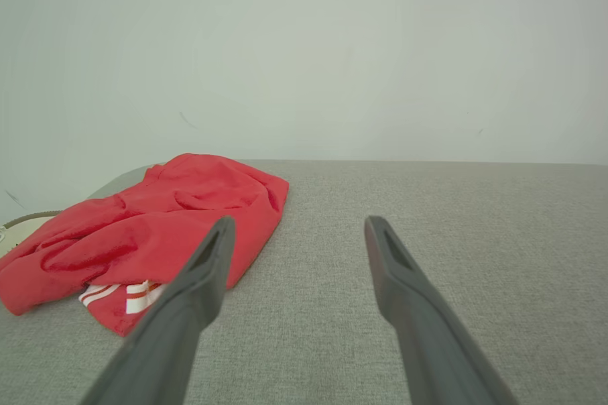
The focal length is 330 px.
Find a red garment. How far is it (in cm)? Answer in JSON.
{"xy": [118, 242], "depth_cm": 24.2}
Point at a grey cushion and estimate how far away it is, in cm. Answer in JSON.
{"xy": [568, 251], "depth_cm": 26.2}
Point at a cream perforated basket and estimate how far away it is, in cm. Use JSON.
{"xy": [17, 230], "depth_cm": 68.1}
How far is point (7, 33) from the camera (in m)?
0.571
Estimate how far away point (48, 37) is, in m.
0.570
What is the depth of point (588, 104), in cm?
56.7
